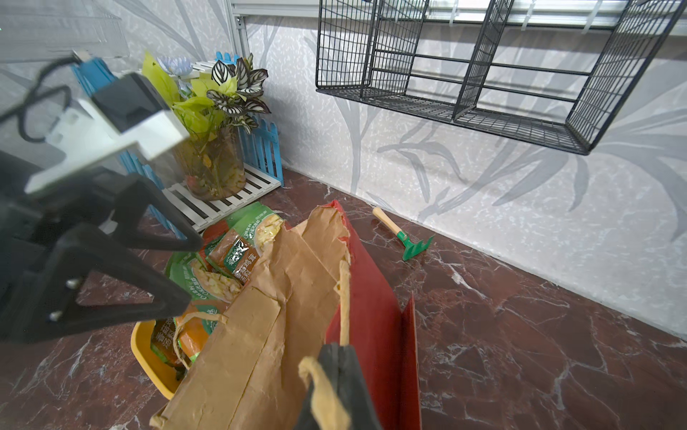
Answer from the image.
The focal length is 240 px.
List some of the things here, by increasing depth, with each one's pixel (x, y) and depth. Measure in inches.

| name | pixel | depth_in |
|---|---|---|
| yellow plastic basket | [163, 376] | 11.3 |
| green snack packet | [258, 224] | 16.0 |
| green leafy plant | [232, 92] | 18.4 |
| green hand rake | [412, 249] | 20.1 |
| glass vase | [211, 163] | 23.0 |

